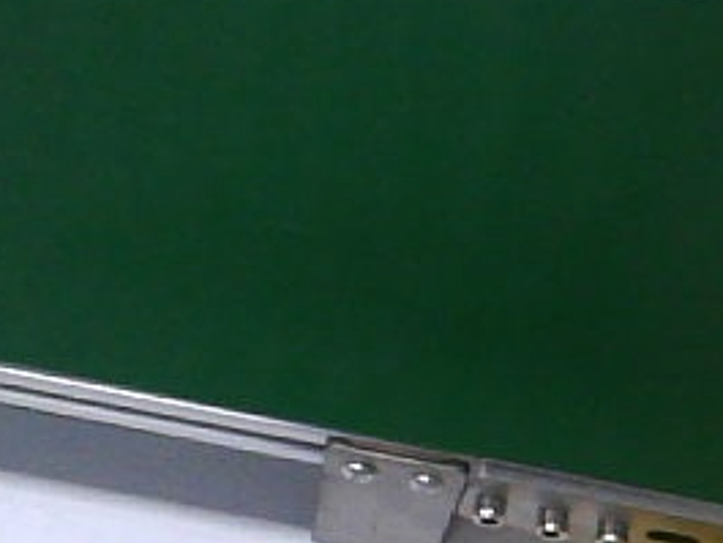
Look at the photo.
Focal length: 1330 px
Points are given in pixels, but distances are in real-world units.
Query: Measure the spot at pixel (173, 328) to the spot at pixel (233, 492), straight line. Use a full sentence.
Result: As the crow flies, the spot at pixel (173, 328) to the spot at pixel (233, 492) is 7.4 centimeters.
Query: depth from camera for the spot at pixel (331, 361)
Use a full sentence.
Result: The spot at pixel (331, 361) lies at roughly 31.1 centimeters from the camera.
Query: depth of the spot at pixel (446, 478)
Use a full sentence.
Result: The spot at pixel (446, 478) lies at roughly 30.4 centimeters from the camera.
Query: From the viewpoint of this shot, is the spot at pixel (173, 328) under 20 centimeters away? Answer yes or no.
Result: no
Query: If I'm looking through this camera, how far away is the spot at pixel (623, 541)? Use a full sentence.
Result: From where the picture was taken, the spot at pixel (623, 541) is about 30.3 centimeters away.
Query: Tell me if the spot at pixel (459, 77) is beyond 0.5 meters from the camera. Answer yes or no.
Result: no
